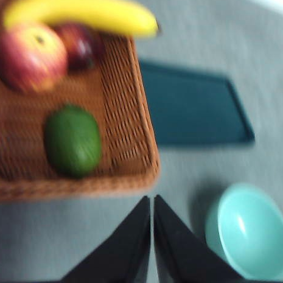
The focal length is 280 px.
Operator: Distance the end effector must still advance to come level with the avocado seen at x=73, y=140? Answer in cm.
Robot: 15 centimeters.
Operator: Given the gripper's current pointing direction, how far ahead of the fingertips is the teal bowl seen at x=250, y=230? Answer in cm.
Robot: About 22 centimeters.
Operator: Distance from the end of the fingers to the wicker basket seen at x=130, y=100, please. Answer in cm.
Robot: About 24 centimeters straight-line.
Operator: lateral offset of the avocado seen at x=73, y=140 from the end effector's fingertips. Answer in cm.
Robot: 8 centimeters left, more or less.
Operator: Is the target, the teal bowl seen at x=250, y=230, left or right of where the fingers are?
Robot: It's right for the teal bowl seen at x=250, y=230.
